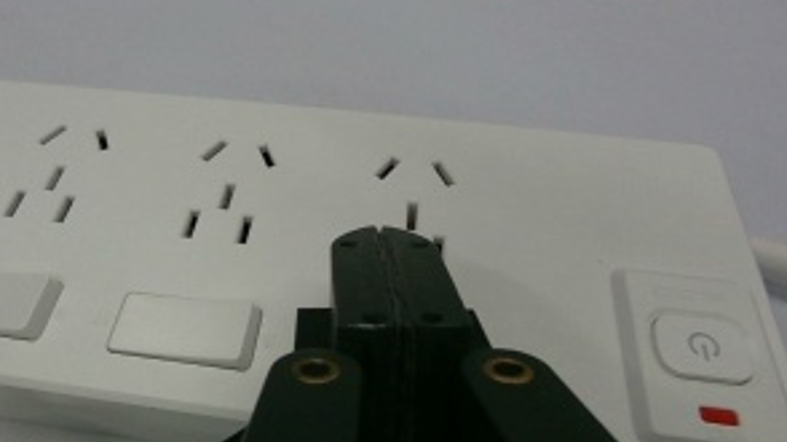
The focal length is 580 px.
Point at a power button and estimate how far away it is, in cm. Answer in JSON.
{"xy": [702, 346], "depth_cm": 11.4}
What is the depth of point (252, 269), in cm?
12.7
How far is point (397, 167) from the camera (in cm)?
14.4
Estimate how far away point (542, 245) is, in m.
0.130
